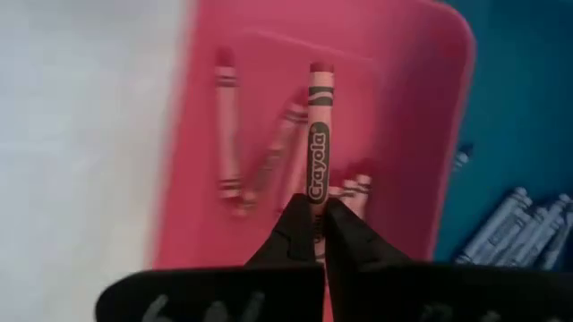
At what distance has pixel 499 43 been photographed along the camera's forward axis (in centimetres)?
26.9

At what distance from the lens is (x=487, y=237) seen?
0.27 m

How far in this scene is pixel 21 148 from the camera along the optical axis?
18.9 centimetres

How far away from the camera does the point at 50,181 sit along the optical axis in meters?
0.19

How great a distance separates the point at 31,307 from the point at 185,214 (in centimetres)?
11.5

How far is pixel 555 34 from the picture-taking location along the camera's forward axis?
0.922 ft

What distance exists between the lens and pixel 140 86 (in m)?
0.20

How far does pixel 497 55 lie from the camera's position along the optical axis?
270 mm

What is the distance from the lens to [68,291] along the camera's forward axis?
19.7 centimetres

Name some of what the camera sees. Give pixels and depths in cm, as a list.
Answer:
- red crayon [318, 125]: 9.8 cm

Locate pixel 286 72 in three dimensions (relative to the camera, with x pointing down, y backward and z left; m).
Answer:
(-0.070, -0.226, 0.001)

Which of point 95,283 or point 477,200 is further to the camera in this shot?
point 477,200

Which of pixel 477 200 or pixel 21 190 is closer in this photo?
pixel 21 190

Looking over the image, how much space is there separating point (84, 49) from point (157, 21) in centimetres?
5.2

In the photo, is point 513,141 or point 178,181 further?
point 513,141

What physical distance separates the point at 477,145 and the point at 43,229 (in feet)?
1.17

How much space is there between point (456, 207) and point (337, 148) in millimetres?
130

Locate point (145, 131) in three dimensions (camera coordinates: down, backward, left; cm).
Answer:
(-2.3, -20.6, 10.2)
